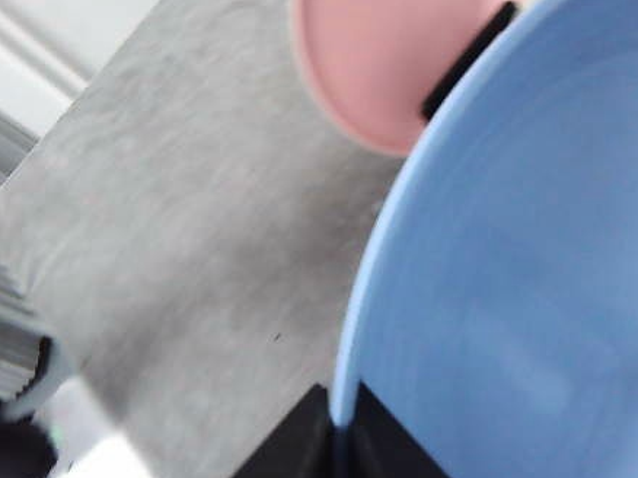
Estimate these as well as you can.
does the camera sit more than 20cm from the blue plate near (602, 296)
(Y/N)
=> N
Which object lies further away from the lens, the point at (261, 230) or the point at (394, 95)?
=> point at (261, 230)
How much extra distance from the camera does the point at (51, 54) have compared with the point at (313, 203)? Report lengths in centimeters.
=> 89.5
From where the camera sits, does the point at (229, 18) lie nearer than the point at (465, 255)? (Y/N)
=> N
Depth reading at the point at (83, 123)? Report lengths in centimeters.
=> 81.2
What's the straight distance from the blue plate near (602, 296) over to the point at (465, 255)? Report lengths in centimeters.
=> 4.3
dist the point at (261, 230) to the point at (394, 95)? Report lengths in centimeters.
=> 17.7
